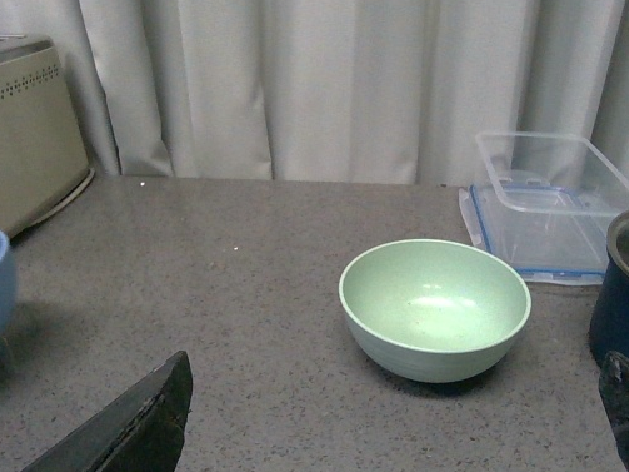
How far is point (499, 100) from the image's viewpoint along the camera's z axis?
1.968 feet

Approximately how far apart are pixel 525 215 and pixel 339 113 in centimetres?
28.7

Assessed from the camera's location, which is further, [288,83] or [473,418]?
[288,83]

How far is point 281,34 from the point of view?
1.966ft

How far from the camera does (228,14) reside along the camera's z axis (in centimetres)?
58.2

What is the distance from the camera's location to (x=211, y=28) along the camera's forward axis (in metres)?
0.592

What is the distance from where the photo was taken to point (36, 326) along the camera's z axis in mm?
435

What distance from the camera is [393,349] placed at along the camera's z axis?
1.011 ft

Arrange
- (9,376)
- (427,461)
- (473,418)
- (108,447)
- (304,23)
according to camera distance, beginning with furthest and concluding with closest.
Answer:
(304,23), (9,376), (473,418), (427,461), (108,447)

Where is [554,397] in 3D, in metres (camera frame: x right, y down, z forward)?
(0.167, 0.112, 0.332)

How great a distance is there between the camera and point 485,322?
380mm

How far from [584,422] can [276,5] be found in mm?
524

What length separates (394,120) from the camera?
0.628 metres

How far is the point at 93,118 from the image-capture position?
687 millimetres

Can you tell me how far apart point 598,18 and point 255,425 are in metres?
0.549

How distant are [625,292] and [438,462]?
16.8 cm

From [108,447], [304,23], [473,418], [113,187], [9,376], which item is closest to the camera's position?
[108,447]

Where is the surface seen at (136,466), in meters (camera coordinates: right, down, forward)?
(-0.029, 0.037, 0.081)

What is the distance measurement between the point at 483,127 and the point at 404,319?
332 millimetres

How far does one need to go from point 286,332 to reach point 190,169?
38.4 cm

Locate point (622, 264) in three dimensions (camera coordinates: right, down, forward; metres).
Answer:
(0.206, 0.019, 0.318)

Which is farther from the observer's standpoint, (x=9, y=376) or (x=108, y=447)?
(x=9, y=376)

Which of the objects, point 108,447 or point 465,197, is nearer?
point 108,447
